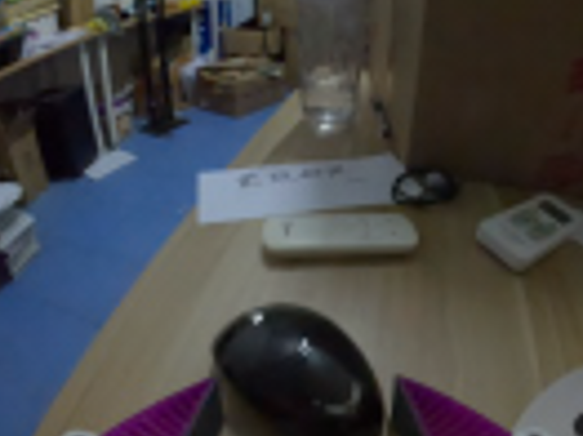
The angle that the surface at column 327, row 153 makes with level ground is 0 degrees.
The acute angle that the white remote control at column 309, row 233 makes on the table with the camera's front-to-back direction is 89 degrees.
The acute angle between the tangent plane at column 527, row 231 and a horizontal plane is 3 degrees.
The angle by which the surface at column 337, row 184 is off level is 1 degree.
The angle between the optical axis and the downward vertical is 55 degrees.
